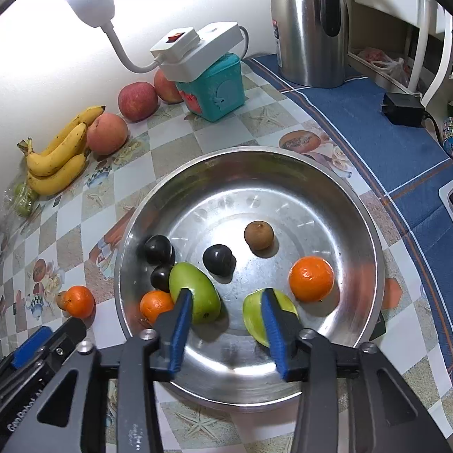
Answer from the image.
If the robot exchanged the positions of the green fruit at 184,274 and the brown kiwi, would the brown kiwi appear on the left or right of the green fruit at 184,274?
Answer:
left
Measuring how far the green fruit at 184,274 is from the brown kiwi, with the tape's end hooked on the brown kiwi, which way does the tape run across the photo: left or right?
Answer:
left
